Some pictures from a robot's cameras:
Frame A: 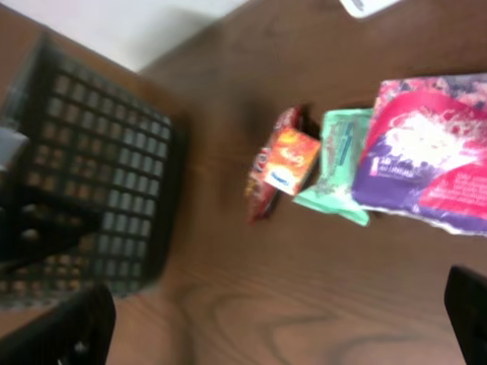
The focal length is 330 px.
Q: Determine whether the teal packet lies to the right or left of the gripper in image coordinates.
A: right
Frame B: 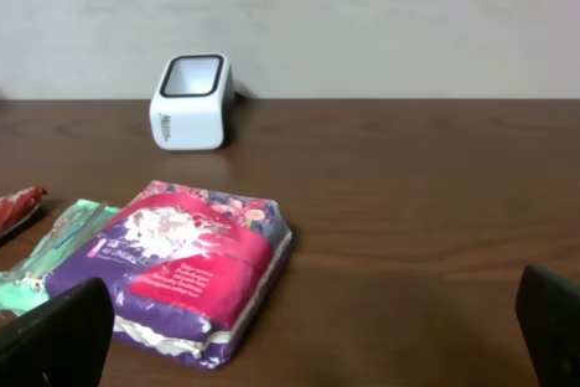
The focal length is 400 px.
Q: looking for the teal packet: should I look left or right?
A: left
